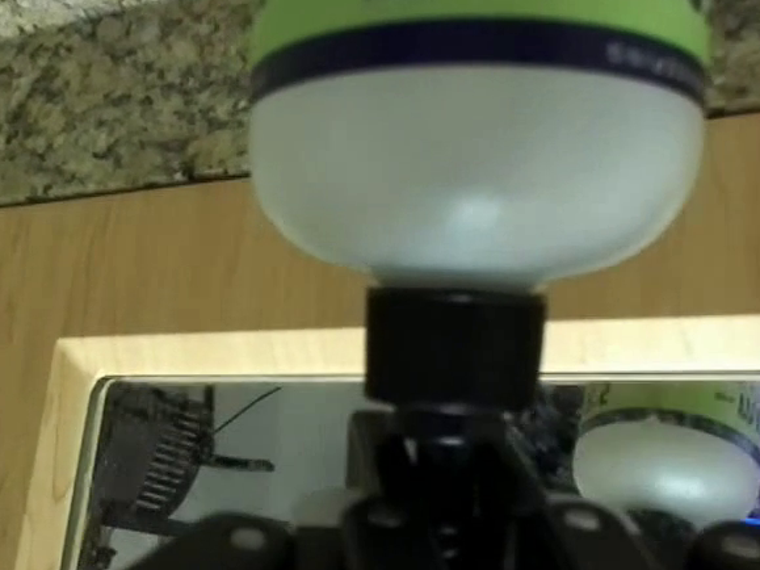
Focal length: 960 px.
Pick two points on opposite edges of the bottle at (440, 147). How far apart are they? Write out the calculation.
True span: about 6.1 cm
Endpoints: (250, 147), (701, 147)
Span in pixels = 701 - 250 = 451 px
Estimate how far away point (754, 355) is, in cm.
24.4
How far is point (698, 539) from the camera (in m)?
0.124
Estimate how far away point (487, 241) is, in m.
0.126
